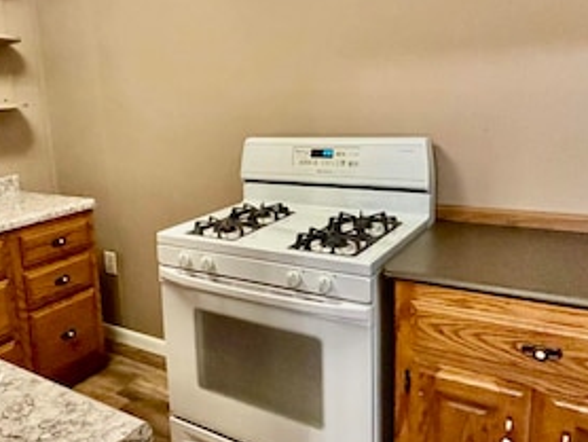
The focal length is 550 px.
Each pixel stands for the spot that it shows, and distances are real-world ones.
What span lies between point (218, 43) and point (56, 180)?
138 cm

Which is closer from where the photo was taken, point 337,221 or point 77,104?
point 337,221

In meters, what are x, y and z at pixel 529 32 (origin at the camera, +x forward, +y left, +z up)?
(1.81, -0.70, 0.59)

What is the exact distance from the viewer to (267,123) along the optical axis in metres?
2.33

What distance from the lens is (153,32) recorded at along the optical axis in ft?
8.12

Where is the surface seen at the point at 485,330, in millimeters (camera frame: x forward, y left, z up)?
(1470, -452, -266)

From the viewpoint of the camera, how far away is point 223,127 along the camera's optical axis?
2431 millimetres

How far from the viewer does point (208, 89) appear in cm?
242

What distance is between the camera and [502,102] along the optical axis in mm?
1887

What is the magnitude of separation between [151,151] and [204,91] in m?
0.44

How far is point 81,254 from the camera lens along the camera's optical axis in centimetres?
255

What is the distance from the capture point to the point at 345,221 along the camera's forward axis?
1900 mm

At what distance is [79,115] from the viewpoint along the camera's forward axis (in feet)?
9.25

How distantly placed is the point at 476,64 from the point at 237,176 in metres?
1.06

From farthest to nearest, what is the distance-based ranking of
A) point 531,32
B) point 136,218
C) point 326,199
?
point 136,218 → point 326,199 → point 531,32

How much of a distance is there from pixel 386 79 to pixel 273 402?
1194mm

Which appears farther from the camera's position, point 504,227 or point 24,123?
point 24,123

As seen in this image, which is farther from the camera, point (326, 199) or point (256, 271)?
point (326, 199)

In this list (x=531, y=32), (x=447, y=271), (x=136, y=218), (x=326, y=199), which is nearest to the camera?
(x=447, y=271)

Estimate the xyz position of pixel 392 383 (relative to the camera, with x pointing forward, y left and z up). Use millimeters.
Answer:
(1728, -269, -477)

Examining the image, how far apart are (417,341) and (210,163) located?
4.34ft

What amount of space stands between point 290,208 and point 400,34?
0.74 meters

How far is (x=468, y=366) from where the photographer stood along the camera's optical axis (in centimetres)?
151
